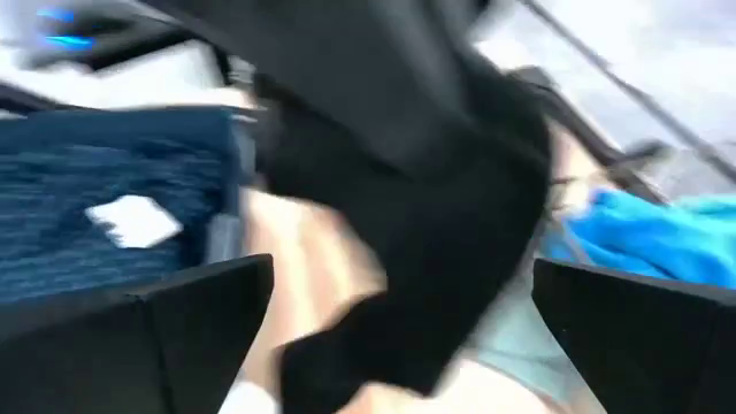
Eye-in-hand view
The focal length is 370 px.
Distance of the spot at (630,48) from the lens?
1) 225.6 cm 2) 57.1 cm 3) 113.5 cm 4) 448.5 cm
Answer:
1
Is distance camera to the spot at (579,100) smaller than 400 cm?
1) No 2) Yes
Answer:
2
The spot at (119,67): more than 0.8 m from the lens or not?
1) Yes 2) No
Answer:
2
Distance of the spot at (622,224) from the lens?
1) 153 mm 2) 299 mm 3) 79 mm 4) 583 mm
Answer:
2
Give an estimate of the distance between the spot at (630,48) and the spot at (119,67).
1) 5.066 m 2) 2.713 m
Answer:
2
